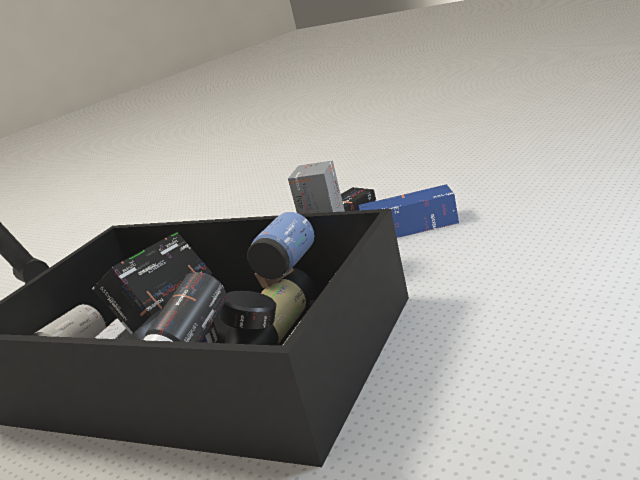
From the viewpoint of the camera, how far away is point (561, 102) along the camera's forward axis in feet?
6.49

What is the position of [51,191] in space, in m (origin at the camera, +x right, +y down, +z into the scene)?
(-1.027, -0.185, 2.466)

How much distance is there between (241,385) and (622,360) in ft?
1.62

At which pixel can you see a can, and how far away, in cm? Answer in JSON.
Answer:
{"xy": [248, 310], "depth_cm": 94.2}

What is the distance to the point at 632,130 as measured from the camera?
63.51 inches

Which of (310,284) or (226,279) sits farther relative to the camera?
(226,279)

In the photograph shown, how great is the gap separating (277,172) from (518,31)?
1952 millimetres

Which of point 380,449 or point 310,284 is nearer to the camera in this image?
point 380,449

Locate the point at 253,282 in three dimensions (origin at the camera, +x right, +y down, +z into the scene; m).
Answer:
(-0.126, 0.080, 1.219)

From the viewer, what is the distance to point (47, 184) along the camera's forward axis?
2594 mm

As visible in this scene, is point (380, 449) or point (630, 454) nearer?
point (630, 454)

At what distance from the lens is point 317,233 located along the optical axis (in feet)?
3.65

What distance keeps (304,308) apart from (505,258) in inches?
14.73

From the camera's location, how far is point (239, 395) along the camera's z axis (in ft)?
2.59

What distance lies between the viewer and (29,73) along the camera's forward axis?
4.27 m

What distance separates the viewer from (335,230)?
3.591ft

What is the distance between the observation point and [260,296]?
100.2 centimetres

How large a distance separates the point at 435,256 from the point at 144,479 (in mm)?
660
